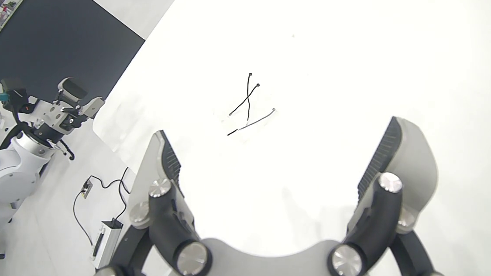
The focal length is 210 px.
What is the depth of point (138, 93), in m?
0.581
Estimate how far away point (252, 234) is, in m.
0.316
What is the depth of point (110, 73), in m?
1.472
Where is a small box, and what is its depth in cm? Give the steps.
Pixel: (105, 232)
Endpoints: (96, 269), (115, 219)
Apparent size = √((115 − 96)² + (269 − 219)²) = 53 px
True size ≈ 33.6 cm
Depth = focal length × true size / apparent size = 210 × 33.6 / 53 = 133.1 cm
